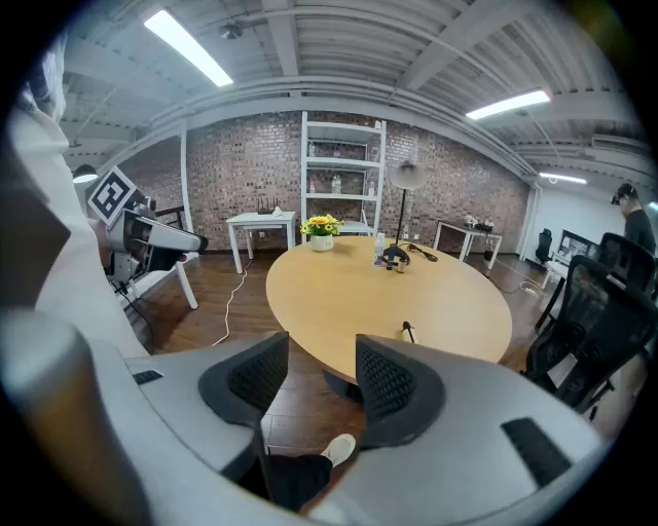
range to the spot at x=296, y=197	2.387 metres
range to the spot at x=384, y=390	0.072 metres
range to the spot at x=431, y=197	2.457 metres
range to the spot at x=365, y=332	0.328 metres
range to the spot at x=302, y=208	1.823 metres
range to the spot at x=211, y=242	2.573 metres
